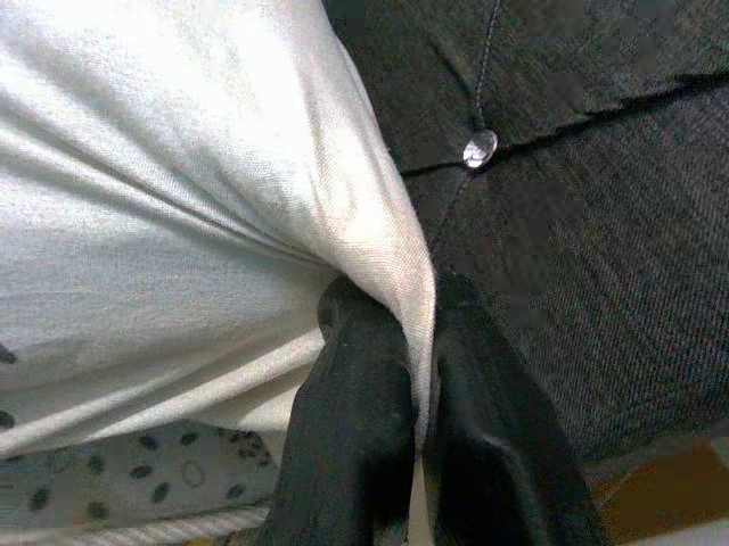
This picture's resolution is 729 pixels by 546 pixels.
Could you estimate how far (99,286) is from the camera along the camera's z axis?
0.09 metres

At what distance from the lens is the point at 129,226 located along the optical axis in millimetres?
88

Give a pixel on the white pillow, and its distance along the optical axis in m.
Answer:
(172, 193), 0.084 m

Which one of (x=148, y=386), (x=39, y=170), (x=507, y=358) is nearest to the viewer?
(x=507, y=358)

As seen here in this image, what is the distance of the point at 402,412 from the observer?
6.1cm

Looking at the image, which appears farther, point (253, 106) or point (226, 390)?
point (226, 390)

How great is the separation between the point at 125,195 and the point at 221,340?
3.6 cm

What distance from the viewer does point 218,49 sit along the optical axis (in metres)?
0.09

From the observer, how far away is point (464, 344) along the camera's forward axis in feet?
0.22

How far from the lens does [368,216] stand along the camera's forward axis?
7.6 centimetres

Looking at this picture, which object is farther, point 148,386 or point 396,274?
point 148,386

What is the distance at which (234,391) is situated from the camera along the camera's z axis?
4.38 inches

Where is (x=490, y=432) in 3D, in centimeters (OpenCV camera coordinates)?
(1.6, 2.0, 5.7)

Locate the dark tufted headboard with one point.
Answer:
[582, 228]

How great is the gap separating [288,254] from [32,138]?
0.166ft

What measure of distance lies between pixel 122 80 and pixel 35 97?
0.054 ft

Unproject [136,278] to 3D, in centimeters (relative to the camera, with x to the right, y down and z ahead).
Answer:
(-4.4, 0.2, 9.0)

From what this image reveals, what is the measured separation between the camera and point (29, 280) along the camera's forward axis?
0.286 ft
